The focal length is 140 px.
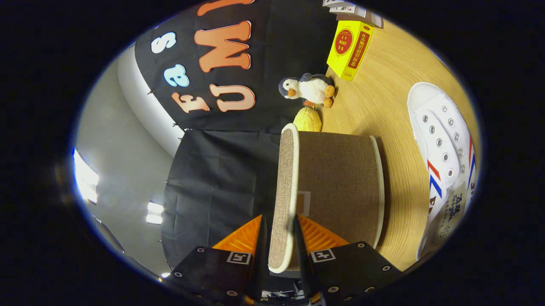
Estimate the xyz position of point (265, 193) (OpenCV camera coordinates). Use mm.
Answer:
(-95, 326, 1096)

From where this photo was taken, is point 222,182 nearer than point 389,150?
No

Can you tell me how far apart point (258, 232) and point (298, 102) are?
35.59 inches

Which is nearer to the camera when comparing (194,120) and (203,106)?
(203,106)

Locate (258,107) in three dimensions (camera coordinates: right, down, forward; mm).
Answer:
(-132, -419, 927)

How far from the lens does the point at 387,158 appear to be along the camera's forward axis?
0.663 ft

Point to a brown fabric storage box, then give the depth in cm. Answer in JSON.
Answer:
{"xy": [341, 187], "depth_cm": 16.6}

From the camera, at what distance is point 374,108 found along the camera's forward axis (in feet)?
0.787

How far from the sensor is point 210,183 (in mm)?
1100

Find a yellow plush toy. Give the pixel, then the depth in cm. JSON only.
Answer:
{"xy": [307, 120], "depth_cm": 55.9}

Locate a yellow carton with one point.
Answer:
[349, 49]

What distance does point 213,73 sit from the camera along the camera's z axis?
618 mm

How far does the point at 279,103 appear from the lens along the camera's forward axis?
0.867 meters

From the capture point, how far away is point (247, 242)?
80mm

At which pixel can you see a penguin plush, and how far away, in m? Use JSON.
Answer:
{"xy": [307, 88], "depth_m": 0.456}

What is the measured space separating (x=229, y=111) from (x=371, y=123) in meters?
0.991

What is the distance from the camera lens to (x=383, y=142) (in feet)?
0.713

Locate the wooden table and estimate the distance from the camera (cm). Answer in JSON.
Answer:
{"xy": [382, 106], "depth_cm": 21.0}

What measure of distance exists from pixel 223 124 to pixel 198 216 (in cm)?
97.9

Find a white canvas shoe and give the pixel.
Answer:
(443,157)

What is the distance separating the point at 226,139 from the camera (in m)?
1.245

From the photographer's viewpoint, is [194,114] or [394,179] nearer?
[394,179]

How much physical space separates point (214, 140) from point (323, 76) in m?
1.138
